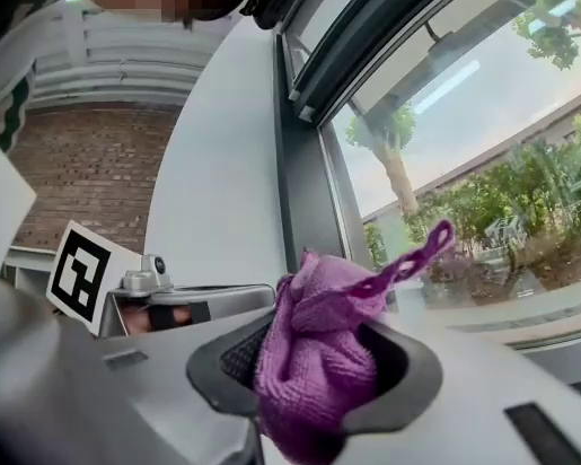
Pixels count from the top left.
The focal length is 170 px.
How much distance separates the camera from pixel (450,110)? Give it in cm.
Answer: Somewhere near 15.1 cm.
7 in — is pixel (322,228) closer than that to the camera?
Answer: No.
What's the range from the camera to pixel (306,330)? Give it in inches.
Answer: Its depth is about 3.0 in.
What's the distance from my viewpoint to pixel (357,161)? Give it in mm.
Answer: 338 mm from the camera.
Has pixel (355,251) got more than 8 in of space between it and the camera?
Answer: Yes.
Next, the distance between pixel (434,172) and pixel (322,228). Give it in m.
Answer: Straight line: 0.226 m.
